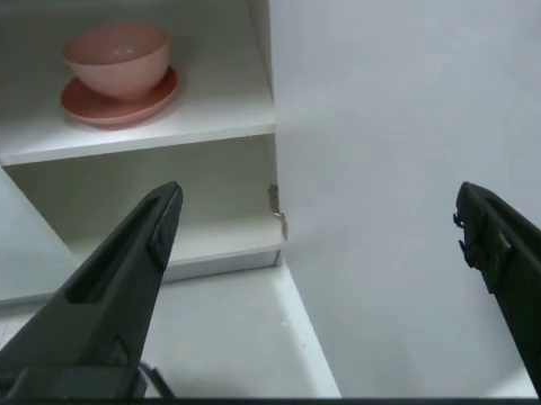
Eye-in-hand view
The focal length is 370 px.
How far does the spot at pixel 238,63 sit from the spot at pixel 258,81? [cm] Round it.
6 cm.
Which one is closer to the lens, the spot at pixel 237,25 or the spot at pixel 258,81, in this image?
The spot at pixel 258,81.
Has the spot at pixel 238,63 got more than 32 cm of space between it and the camera?
Yes.
